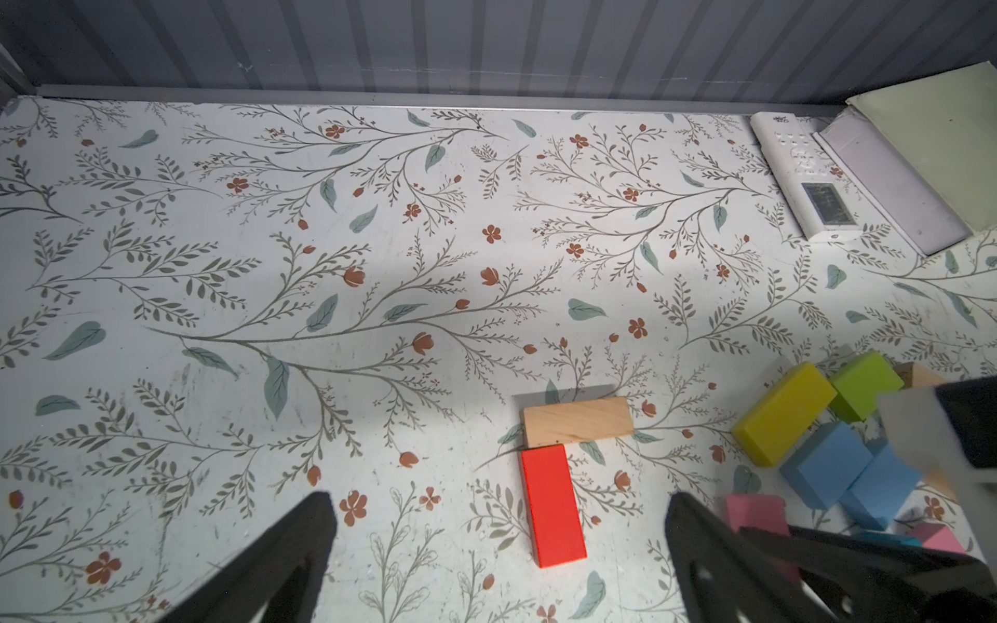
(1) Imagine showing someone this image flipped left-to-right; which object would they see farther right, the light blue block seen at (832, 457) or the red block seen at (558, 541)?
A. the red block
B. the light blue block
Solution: A. the red block
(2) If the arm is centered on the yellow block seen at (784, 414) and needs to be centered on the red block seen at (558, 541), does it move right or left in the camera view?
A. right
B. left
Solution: B. left
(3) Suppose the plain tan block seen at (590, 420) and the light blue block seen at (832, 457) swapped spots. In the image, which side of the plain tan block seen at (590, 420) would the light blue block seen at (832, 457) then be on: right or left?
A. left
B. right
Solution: A. left
